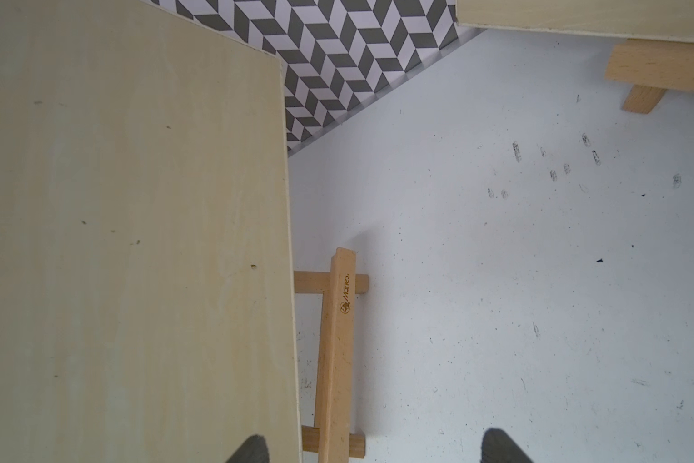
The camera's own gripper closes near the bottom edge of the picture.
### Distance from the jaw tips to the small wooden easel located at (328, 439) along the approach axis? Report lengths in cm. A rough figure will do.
About 11 cm

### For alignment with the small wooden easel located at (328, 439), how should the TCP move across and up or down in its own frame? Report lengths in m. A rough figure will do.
Left by 0.02 m, then down by 0.15 m

